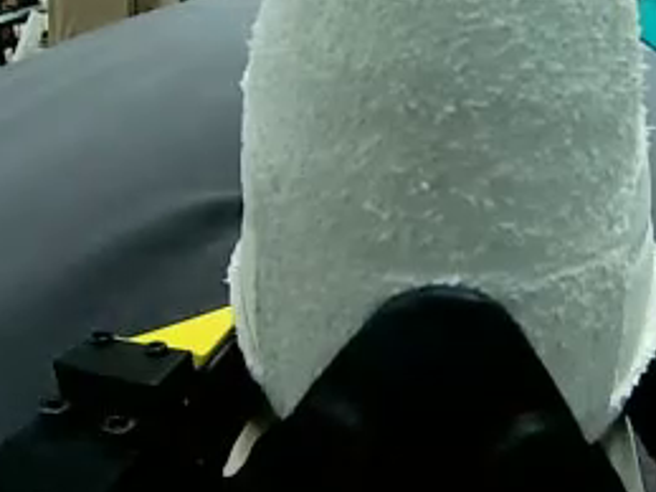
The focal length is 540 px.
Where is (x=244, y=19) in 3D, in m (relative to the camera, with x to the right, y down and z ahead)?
(-0.109, -0.264, 0.594)

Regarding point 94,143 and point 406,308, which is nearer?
point 406,308

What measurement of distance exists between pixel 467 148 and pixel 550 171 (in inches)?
0.45

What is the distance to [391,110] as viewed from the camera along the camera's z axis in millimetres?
65

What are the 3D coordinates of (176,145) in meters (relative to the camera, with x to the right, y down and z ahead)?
(-0.083, -0.050, 0.277)

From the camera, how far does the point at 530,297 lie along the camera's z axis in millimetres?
68

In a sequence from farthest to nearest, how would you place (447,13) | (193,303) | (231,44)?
(231,44) > (193,303) > (447,13)

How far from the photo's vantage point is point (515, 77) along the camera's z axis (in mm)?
60

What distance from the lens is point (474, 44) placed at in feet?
0.20

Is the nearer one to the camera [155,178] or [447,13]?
[447,13]

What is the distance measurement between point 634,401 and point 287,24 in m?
0.09

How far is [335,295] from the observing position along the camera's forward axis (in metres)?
0.07

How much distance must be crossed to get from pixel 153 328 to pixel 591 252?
0.438 ft

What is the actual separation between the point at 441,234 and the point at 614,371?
0.04 meters

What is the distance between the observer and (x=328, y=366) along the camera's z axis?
0.07m

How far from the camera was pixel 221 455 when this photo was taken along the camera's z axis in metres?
0.10

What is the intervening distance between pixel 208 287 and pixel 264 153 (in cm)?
11.0

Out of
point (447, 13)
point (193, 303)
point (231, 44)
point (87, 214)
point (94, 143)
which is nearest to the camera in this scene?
point (447, 13)

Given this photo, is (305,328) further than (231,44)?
No

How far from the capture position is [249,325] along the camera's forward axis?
0.286 ft

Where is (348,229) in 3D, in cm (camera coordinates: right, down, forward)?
(0.3, -0.2, 7.1)

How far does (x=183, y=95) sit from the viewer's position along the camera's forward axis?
0.35m

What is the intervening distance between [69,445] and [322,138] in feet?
0.19
